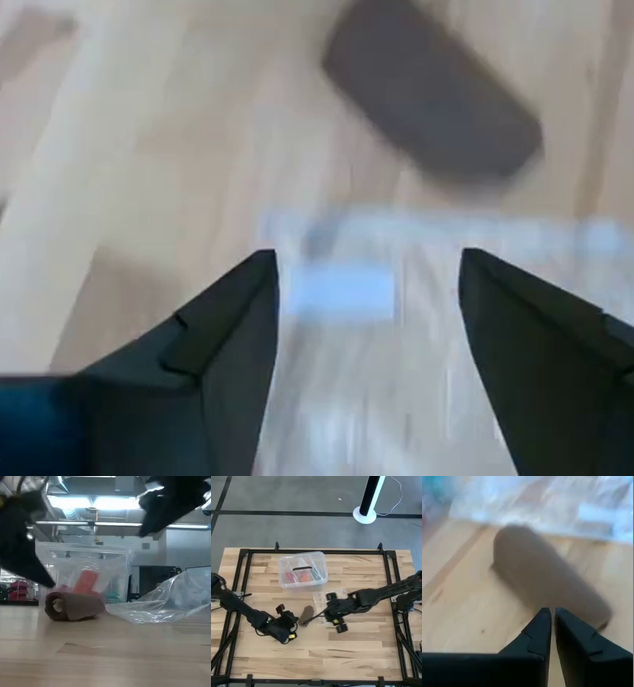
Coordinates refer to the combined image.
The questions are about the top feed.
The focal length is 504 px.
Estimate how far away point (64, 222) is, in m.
0.226
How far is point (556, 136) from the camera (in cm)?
26.8
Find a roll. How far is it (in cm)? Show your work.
Position in the image: (431, 102)
Opposite edges: (341, 14), (514, 175)
Size in the image = √((514 − 341)² + (175 − 14)²) = 236 px
Actual size ≈ 12.4 cm
Distance from the camera = focal length × actual size ÷ size in the image = 504 × 12.4 ÷ 236 = 26.5 cm
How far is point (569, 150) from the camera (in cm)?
26.7
